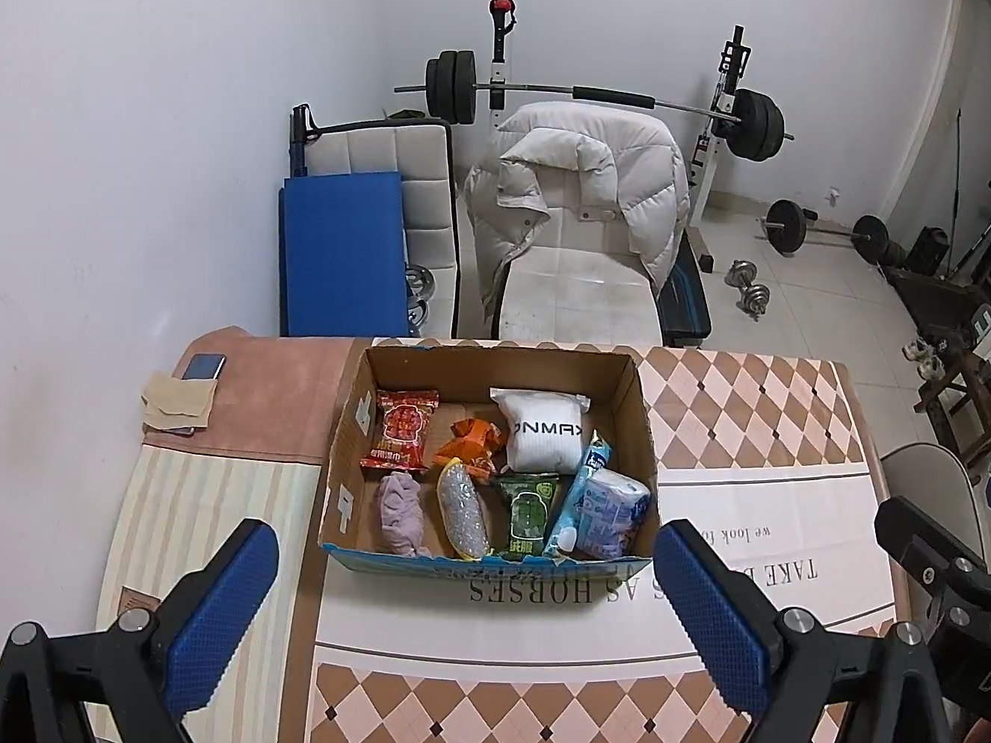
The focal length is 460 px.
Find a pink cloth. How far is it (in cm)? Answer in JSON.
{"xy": [401, 513], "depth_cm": 48.4}
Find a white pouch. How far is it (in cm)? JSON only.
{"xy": [545, 433], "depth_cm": 51.9}
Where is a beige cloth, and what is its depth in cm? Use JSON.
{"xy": [178, 397], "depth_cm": 62.1}
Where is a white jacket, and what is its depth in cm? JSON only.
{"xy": [589, 181], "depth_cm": 107.7}
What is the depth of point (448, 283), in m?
1.190
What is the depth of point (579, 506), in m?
0.472
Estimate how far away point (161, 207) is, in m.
0.578
